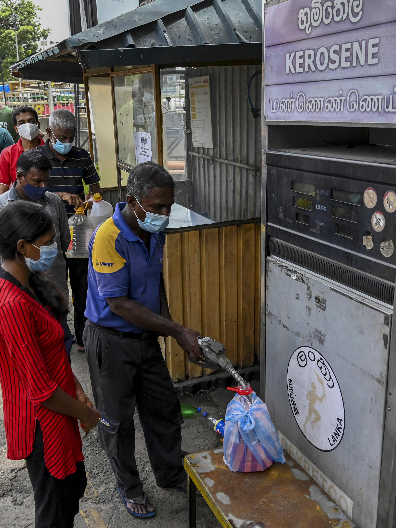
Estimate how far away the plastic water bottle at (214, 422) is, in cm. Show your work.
Opposite edges: (204, 412), (223, 437)
Real size ≈ 18.7 cm
Apparent size = √((223 − 204)² + (437 − 412)²) = 31 px
Focal length ≈ 550 px
Distance = focal length × real size / apparent size = 550 × 18.7 / 31 = 331.8 cm
